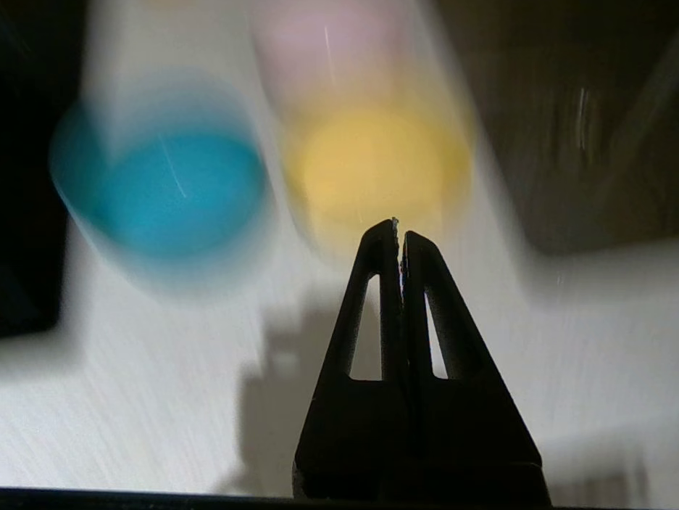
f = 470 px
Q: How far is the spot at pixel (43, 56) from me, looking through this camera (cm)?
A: 38.1
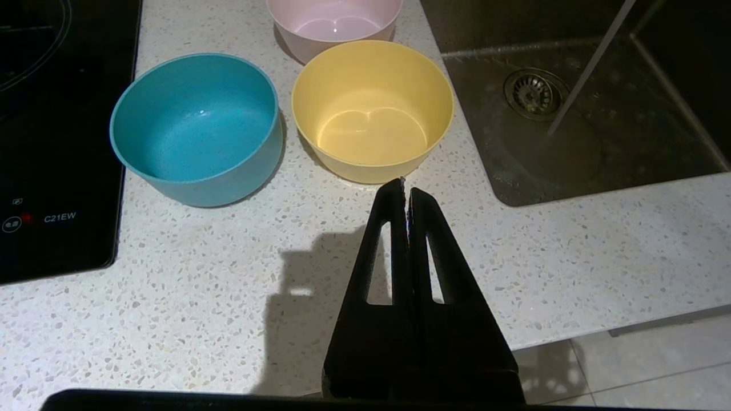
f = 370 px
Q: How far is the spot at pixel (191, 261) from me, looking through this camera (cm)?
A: 25.5
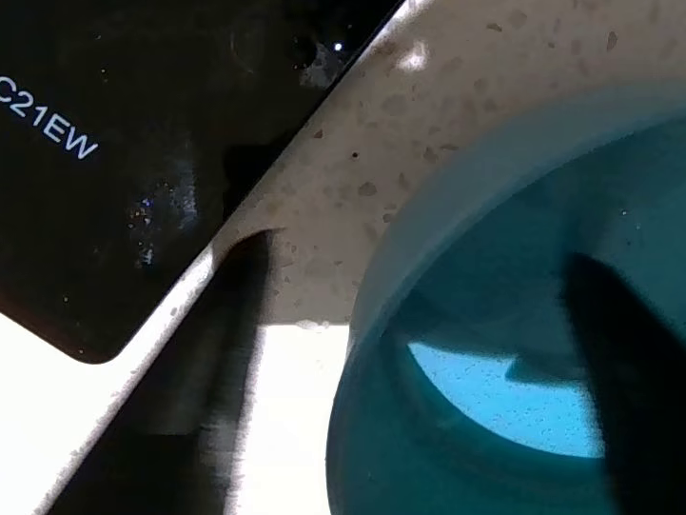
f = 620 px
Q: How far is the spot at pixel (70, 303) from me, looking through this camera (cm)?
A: 12.7
